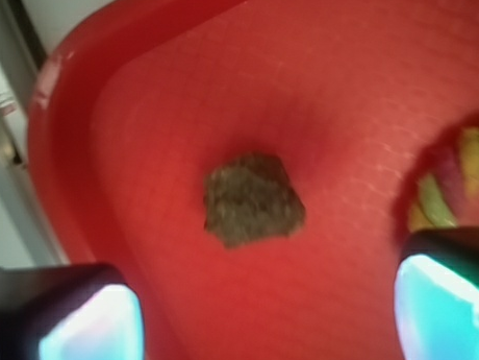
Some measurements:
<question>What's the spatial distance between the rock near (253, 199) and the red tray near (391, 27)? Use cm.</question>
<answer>My estimate is 8.2 cm.</answer>
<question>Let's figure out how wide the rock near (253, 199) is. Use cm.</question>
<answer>Looks like 3.1 cm.</answer>
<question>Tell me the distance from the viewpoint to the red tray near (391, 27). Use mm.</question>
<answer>It's roughly 129 mm from the lens.</answer>
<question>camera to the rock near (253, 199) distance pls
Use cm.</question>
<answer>Around 11.2 cm.</answer>
